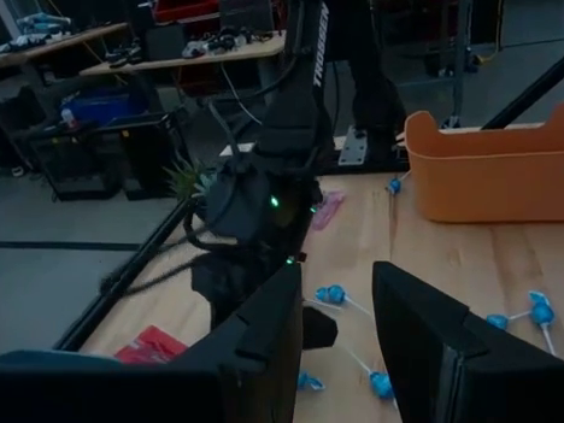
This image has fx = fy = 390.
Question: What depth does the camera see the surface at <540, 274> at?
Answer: About 0.46 m

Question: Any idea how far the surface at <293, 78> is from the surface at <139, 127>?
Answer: About 2.24 m

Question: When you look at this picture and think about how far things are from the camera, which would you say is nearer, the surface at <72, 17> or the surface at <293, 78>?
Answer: The surface at <293, 78>

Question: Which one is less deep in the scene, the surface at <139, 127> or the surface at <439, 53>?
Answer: The surface at <139, 127>

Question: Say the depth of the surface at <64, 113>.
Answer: About 2.64 m

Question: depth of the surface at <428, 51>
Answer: About 3.26 m

